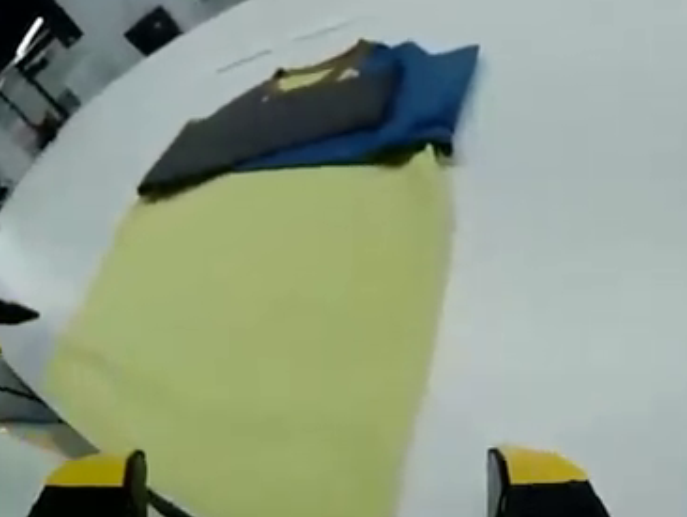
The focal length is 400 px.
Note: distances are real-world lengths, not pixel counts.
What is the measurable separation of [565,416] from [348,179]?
0.21m

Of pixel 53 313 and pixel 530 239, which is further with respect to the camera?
pixel 53 313

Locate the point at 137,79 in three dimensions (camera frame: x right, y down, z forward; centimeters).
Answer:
(-65.2, -59.2, 107.6)

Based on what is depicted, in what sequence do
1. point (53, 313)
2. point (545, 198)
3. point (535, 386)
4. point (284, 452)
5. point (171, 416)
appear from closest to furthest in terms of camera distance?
point (535, 386)
point (284, 452)
point (545, 198)
point (171, 416)
point (53, 313)

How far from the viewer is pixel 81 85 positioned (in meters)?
1.83

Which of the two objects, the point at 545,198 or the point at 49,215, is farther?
the point at 49,215

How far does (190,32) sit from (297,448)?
1.43 metres

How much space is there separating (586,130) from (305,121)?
0.778 ft

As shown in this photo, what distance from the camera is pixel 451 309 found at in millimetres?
187

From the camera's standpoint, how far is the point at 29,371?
348 mm

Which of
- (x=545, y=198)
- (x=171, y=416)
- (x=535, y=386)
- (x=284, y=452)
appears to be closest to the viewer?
(x=535, y=386)

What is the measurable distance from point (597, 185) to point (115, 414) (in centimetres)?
35.2

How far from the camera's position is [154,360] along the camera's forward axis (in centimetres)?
25.8

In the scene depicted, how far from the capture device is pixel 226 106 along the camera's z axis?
47.7 centimetres

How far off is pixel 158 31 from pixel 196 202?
2.78 m

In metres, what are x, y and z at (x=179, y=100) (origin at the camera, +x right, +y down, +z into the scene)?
(-0.286, -0.285, 0.626)

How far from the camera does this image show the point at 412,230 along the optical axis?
0.23 meters

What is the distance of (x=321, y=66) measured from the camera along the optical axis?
414 millimetres

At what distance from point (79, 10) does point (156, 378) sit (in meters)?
3.74

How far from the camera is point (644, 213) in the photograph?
0.16 meters

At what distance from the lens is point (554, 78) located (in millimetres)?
251

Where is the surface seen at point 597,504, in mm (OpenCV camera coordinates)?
(59, 54, 63)
